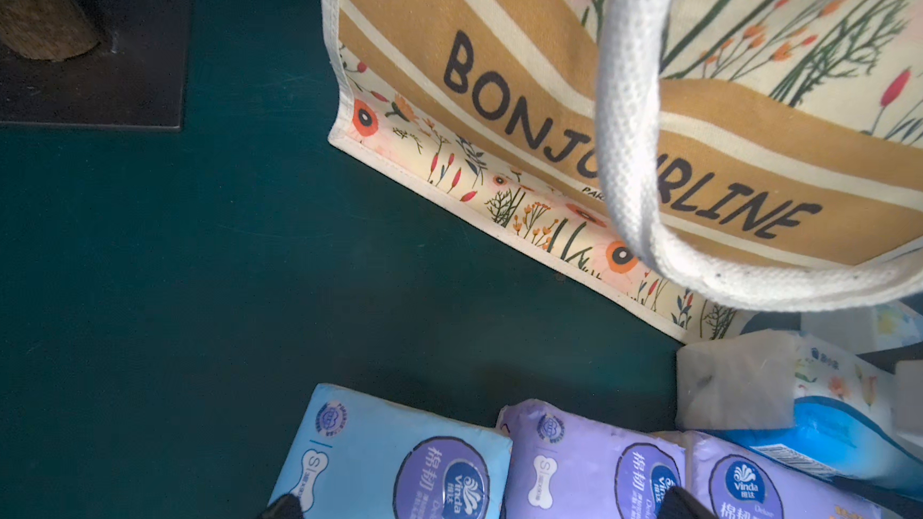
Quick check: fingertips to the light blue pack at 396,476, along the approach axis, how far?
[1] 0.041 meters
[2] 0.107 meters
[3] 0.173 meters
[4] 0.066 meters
[1]
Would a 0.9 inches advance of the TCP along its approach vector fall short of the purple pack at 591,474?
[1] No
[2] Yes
[2]
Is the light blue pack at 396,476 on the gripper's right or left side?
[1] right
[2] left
[2]
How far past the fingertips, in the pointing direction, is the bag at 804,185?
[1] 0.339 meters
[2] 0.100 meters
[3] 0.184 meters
[2]
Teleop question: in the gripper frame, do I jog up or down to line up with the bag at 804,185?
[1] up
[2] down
[1]
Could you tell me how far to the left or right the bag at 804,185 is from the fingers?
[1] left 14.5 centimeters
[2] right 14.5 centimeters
[2]
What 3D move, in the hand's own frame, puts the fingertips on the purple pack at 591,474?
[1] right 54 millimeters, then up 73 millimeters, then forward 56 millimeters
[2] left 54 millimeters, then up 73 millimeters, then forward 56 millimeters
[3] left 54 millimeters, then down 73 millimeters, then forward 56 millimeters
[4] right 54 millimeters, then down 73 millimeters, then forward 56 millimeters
[4]
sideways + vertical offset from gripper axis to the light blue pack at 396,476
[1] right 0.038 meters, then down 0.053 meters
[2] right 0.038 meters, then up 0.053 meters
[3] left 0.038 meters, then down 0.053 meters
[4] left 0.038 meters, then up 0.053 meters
[3]
